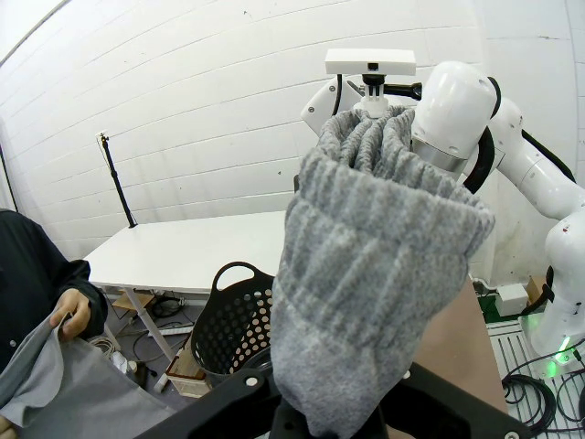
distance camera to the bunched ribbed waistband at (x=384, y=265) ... 0.07 m.
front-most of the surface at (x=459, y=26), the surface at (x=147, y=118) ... The surface at (x=459, y=26).
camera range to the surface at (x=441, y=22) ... 1.28 m.
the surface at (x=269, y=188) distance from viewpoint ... 1.80 m.
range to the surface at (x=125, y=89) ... 1.72 m.
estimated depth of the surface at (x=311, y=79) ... 1.53 m.
